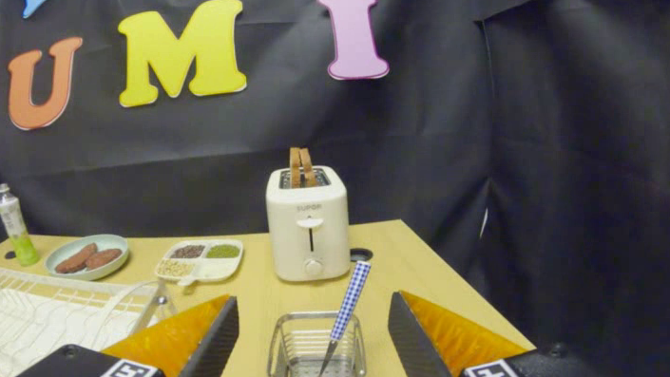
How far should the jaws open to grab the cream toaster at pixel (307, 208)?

0.119 m

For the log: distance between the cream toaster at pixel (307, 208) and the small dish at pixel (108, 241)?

0.535 m

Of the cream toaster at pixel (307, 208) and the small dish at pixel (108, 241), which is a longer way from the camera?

the small dish

